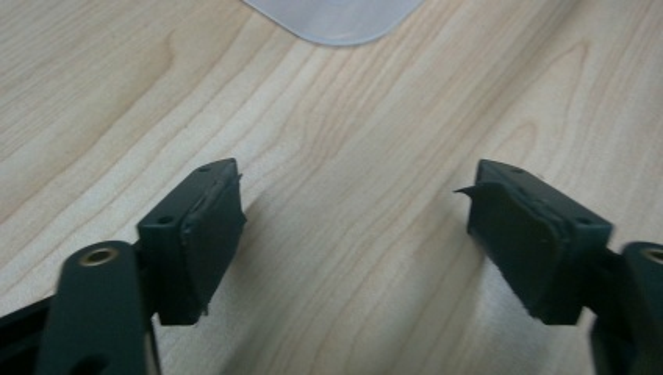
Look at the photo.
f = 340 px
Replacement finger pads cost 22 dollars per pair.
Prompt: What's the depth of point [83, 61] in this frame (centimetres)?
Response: Looks like 13.0 cm.

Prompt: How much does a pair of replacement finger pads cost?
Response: 22 dollars

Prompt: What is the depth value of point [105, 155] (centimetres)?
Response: About 11.4 cm from the camera.

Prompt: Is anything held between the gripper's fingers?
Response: No, nothing

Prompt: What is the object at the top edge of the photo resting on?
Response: It appears to be resting on the wood-grain surface.

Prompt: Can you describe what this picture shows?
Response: The view looks down at a pale surface with a wood-grain pattern. Two dark gripper fingers reach in from the left and right with an open gap between them. Part of a smooth grey object with a rounded edge shows at the top of the picture.

